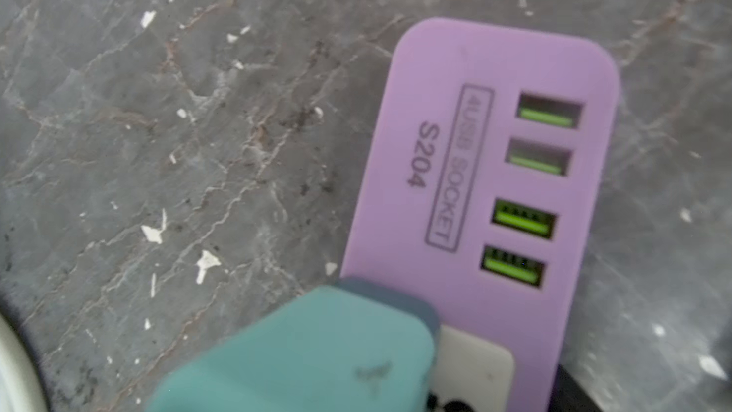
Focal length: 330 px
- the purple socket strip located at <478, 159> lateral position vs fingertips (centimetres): 1.6 to the right
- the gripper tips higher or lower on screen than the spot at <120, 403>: higher
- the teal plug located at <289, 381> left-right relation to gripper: left
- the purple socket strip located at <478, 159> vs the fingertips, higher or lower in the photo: higher
